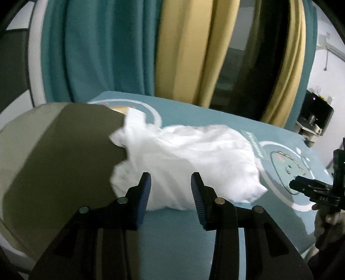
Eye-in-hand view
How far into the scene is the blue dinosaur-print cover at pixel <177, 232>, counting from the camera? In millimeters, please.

170 millimeters

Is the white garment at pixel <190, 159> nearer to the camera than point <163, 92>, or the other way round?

The white garment at pixel <190, 159>

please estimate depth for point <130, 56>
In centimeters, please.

43.2 centimeters

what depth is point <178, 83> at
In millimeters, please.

537 millimeters

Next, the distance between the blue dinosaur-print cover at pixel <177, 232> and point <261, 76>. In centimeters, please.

127.0 centimeters

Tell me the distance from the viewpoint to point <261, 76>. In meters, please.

0.871 meters

